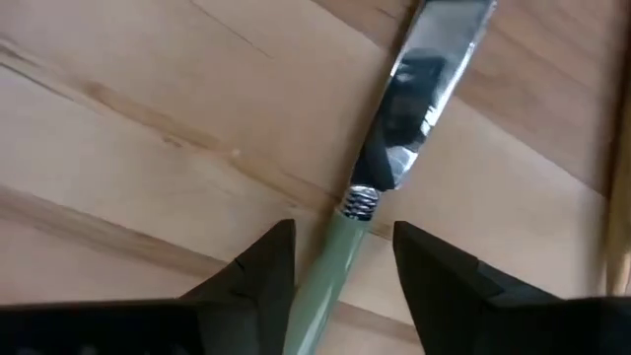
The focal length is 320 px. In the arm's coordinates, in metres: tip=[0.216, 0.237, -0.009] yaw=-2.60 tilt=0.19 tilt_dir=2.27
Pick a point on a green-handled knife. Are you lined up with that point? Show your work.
Green-handled knife: at (394, 129)
Spot straight below the gripper: (352, 231)
Gap right in the image: about 0.010 m
Gap up in the image: about 0.037 m
Image right, in the arm's axes = (cos(yaw), sin(yaw)) = (cos(-2.60), sin(-2.60)) = (-0.857, -0.516)
Image up, in the arm's axes = (-sin(yaw), cos(yaw)) = (0.516, -0.857)
Move = gap right * image right + gap up * image up = 0.010 * (-0.857, -0.516) + 0.037 * (0.516, -0.857) = (0.011, -0.037) m
Target = tip + move = (0.216, 0.237) + (0.011, -0.037) = (0.227, 0.200) m
Length of the move = sqrt(0.011^2 + (-0.037)^2) = 0.039 m
Lined up (within 0.02 m)? 0.039 >= 0.02, so no
